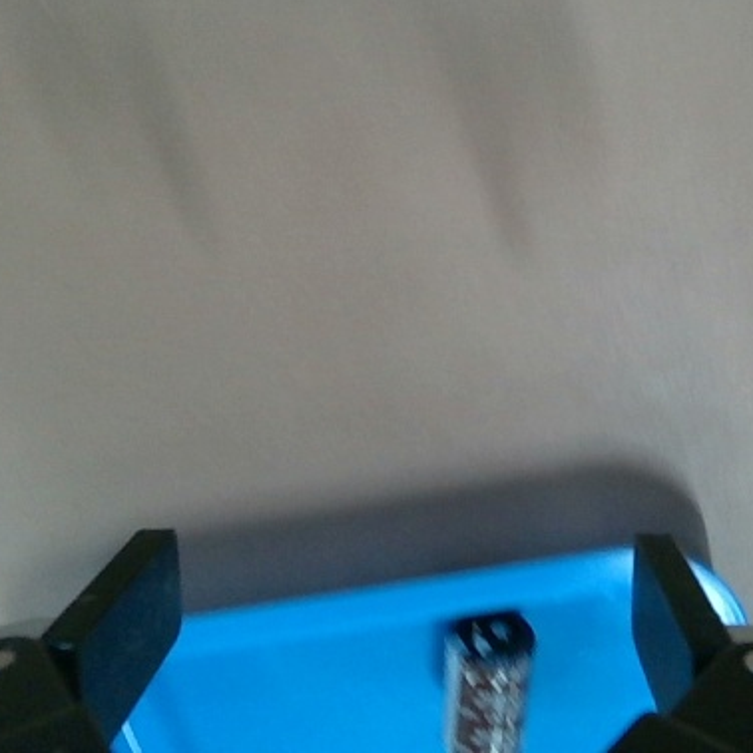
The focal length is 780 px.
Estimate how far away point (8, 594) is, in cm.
29.1
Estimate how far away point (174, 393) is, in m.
0.26
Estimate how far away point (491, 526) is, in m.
0.27
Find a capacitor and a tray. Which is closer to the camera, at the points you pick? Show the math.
Capacitor: at (483, 686), depth ≈ 25.5 cm
Tray: at (311, 664), depth ≈ 29.0 cm
Compare the depths: 25.5 < 29.0
Closer to the camera: capacitor
